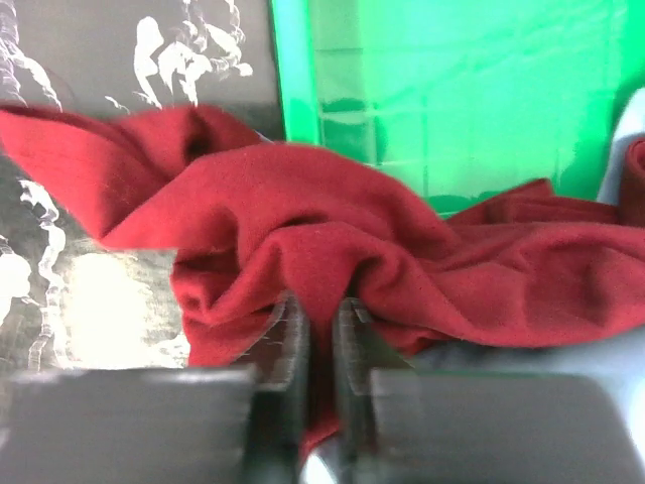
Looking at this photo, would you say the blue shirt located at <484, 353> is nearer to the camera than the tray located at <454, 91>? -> yep
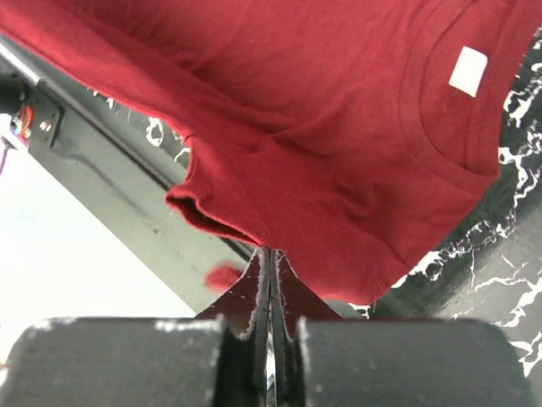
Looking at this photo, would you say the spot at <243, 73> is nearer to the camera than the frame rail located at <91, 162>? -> yep
